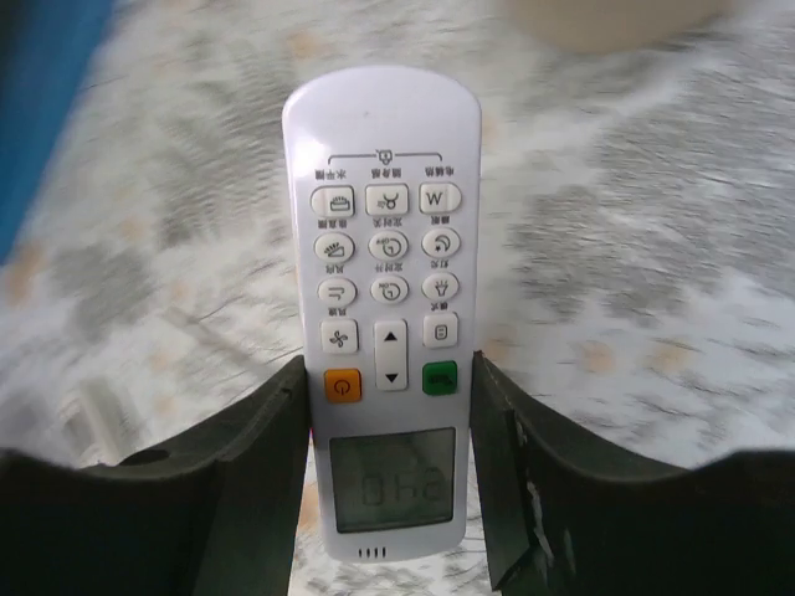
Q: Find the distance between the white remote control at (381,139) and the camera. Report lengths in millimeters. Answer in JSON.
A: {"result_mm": 109}
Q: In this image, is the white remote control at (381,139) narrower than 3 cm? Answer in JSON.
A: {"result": false}
